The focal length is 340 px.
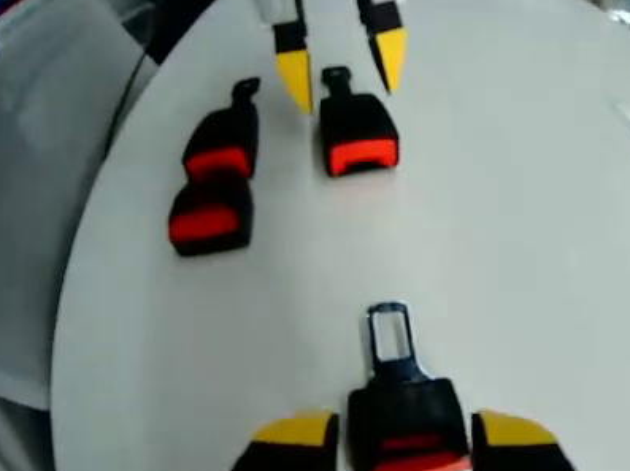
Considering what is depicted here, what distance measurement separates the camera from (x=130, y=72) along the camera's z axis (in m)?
0.364

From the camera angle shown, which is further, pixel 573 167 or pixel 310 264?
pixel 573 167

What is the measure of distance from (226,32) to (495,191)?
0.450m

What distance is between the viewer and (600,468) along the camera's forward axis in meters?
0.095

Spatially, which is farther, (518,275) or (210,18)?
(210,18)

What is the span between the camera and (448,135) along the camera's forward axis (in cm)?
24.0

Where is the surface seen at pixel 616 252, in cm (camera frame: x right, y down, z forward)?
(20.8, 0.6, 16.5)

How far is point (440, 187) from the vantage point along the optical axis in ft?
0.690

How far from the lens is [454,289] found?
0.170 meters

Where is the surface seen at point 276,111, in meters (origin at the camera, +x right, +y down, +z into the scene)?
(-0.036, -0.108, 0.279)

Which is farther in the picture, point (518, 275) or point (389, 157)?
point (389, 157)

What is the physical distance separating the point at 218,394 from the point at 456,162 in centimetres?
21.4

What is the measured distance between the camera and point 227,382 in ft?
0.524

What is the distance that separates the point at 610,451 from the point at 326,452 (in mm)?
166

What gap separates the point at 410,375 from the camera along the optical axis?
13.0cm

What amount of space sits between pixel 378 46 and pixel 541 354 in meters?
0.212

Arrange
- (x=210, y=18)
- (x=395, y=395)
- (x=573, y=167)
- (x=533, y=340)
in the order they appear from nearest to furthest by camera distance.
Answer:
1. (x=395, y=395)
2. (x=533, y=340)
3. (x=573, y=167)
4. (x=210, y=18)

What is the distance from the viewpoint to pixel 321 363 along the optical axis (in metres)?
0.159

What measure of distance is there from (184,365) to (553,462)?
0.176 metres

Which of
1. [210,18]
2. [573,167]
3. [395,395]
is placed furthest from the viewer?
[210,18]

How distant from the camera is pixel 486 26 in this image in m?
0.387

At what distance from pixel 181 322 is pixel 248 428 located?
7.3 cm

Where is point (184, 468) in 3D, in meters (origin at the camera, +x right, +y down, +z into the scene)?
(-0.076, 0.117, 0.137)
